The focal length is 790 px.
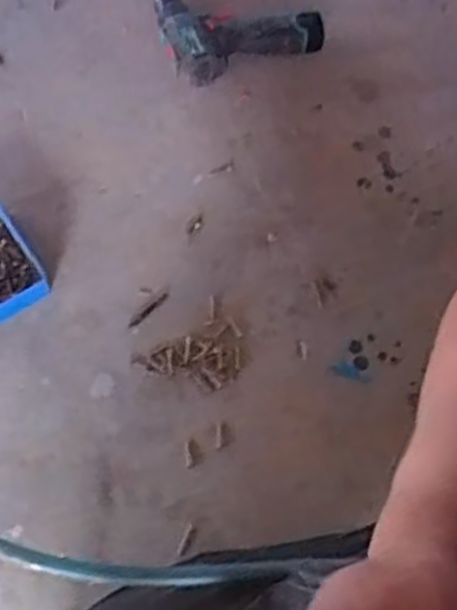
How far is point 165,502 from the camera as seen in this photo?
805mm

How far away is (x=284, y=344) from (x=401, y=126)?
32.7cm

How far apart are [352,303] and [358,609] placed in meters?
0.65

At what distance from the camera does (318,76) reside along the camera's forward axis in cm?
101.2

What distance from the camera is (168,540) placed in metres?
0.79

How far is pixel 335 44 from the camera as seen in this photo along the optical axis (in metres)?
1.03

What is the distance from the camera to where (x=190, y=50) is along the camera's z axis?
969 millimetres

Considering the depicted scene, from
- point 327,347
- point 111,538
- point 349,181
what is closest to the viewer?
point 111,538

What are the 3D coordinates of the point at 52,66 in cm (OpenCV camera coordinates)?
(-23.4, -31.8, 101.2)

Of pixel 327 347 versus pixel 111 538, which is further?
pixel 327 347

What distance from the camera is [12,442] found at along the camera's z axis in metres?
0.82

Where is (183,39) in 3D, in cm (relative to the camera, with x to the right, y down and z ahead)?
(-5.7, -33.9, 97.7)

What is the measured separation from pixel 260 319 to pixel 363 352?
0.12m

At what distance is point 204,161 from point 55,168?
0.19 meters

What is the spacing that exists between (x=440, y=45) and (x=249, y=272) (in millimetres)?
414

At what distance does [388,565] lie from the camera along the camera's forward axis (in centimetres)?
28.0

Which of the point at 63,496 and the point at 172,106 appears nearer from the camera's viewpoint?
the point at 63,496

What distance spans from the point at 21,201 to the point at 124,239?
0.459 feet

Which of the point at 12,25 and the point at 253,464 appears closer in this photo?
the point at 253,464

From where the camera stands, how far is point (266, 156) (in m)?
0.97

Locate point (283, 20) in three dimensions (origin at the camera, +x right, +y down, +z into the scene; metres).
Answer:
(0.073, -0.372, 1.006)

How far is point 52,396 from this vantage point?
839 mm

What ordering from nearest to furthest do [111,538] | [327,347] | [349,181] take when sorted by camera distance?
[111,538], [327,347], [349,181]
